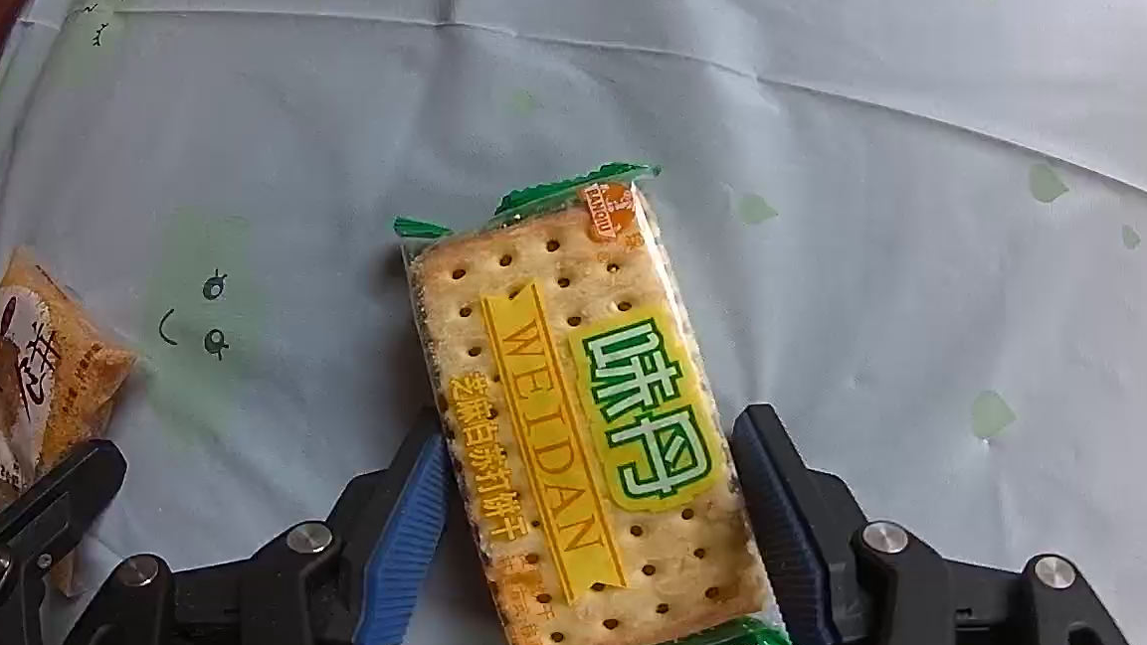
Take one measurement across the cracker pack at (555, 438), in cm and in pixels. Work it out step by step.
Actual size ≈ 4.8 cm
Opposite edges: (455, 466), (712, 395)
Size in the image = √((712 − 455)² + (466 − 395)²) = 267 px
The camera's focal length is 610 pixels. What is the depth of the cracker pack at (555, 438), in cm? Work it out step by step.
Depth = focal length × actual size / size in the image = 610 × 4.8 / 267 = 11.0 cm
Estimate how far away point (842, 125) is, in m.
0.139
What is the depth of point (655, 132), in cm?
14.1
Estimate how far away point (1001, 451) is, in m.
0.113
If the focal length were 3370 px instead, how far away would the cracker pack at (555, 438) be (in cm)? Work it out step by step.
Depth = focal length × actual size / size in the image = 3370 × 4.8 / 267 = 60.6 cm
